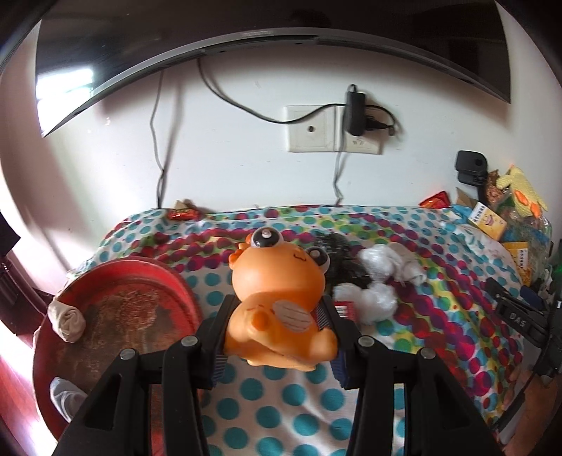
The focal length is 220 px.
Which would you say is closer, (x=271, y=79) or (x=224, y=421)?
(x=224, y=421)

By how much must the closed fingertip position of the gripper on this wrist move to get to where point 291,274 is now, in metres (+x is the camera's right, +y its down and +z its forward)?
(0.007, -0.020, -0.033)

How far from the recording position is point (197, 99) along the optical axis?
30.0 cm

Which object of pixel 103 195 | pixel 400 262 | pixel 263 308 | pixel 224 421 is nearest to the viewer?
pixel 263 308

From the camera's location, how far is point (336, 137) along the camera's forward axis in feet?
1.11

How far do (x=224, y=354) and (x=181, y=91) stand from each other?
40.7 cm

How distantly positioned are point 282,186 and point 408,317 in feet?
1.05

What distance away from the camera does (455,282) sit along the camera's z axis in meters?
0.25

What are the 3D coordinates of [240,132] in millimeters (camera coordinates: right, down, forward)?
(-66, -195, 345)

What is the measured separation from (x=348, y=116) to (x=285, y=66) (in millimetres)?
135

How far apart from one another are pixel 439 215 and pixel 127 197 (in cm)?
73.9

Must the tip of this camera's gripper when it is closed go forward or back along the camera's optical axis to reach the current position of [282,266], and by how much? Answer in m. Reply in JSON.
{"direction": "back", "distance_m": 0.032}

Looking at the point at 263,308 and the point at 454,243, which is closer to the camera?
the point at 263,308

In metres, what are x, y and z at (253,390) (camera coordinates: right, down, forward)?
(-0.025, 0.150, 0.180)

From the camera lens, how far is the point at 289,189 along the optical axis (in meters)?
0.42

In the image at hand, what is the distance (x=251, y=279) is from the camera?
9.9 centimetres

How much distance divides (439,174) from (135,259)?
2.040 ft

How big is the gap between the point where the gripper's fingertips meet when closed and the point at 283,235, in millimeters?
246

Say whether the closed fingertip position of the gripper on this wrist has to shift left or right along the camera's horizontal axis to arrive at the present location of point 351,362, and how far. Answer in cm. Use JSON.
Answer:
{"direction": "right", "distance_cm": 2.6}

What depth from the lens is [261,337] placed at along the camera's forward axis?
0.07 m

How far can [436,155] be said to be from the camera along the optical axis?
34.2 centimetres

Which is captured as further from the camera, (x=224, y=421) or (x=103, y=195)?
(x=103, y=195)

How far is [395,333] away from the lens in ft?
0.70

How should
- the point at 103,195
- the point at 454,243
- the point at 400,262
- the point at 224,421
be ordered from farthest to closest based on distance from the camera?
1. the point at 103,195
2. the point at 454,243
3. the point at 400,262
4. the point at 224,421

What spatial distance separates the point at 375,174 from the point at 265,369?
39.0 cm

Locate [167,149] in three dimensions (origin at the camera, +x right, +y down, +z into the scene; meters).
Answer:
(-0.218, -0.183, 0.359)

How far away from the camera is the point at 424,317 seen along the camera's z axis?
0.728 feet
